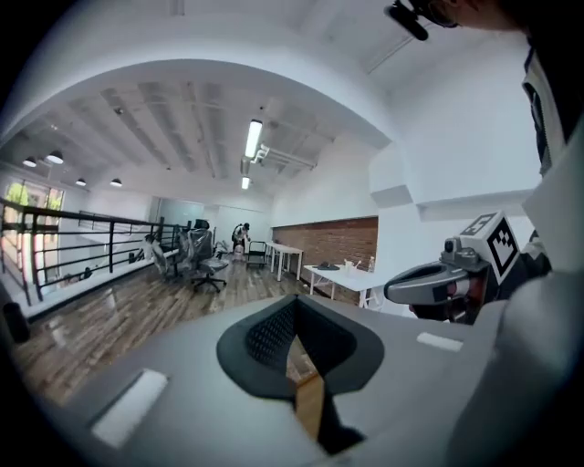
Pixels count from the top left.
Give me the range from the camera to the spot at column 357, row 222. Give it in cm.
Around 193.0 cm.

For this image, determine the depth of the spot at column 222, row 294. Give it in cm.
The depth is 203.8 cm.

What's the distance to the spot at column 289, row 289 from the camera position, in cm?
That's 269.1 cm.

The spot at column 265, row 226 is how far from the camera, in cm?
I'd say 566.6 cm.

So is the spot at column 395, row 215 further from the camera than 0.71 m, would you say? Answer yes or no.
Yes

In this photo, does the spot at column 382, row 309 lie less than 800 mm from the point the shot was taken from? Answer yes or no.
No

